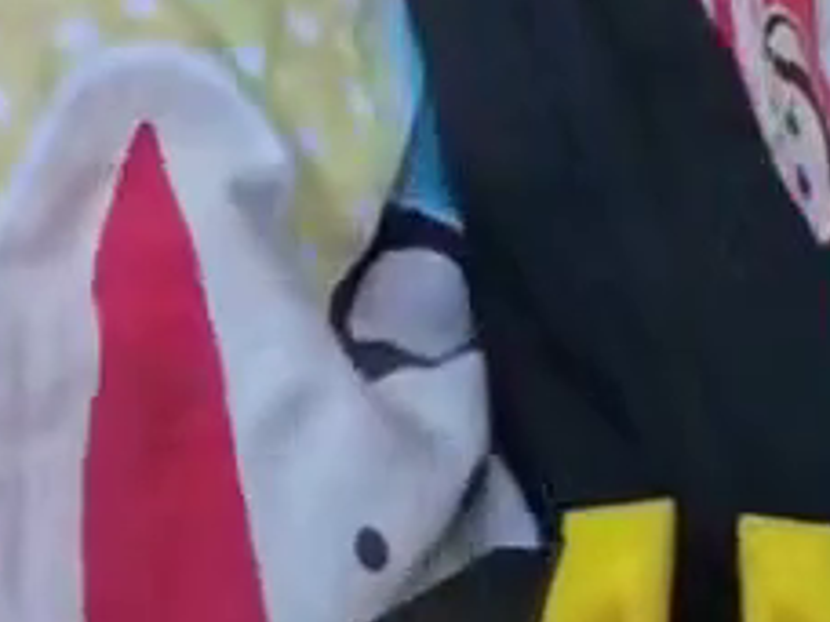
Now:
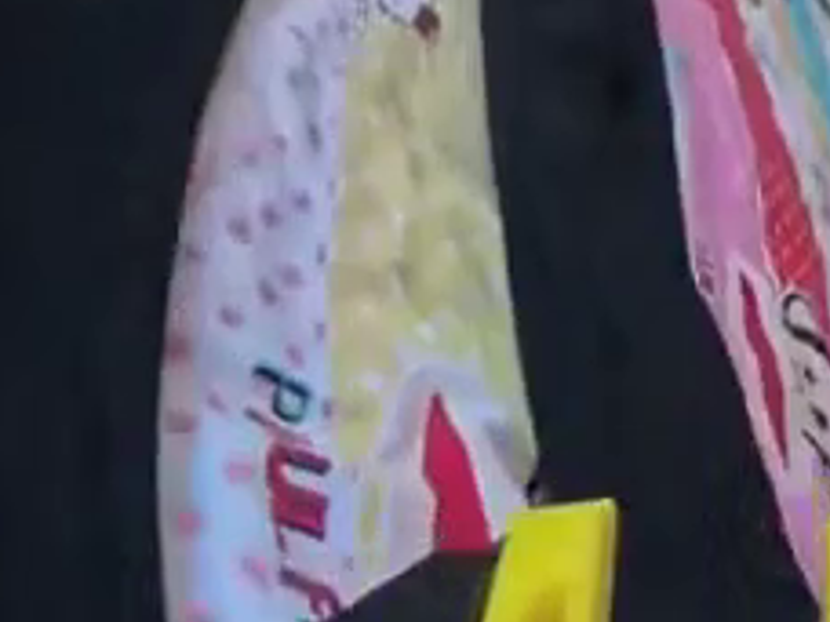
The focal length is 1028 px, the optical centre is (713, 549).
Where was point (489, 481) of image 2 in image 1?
[244, 315]
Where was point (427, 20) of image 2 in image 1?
out of view
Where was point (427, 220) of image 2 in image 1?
out of view
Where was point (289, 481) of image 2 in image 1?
out of view
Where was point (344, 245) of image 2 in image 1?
out of view
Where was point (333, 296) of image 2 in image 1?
out of view
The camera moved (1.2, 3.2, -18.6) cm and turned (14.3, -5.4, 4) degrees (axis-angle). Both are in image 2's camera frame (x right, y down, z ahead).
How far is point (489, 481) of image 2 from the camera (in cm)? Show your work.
Match in image 1: (244, 315)
Lens distortion: too large to triangulate
Estimated depth ≈ 37.0 cm
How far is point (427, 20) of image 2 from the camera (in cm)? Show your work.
Match in image 1: out of view, so can't triangulate
Estimated depth ≈ 44.7 cm
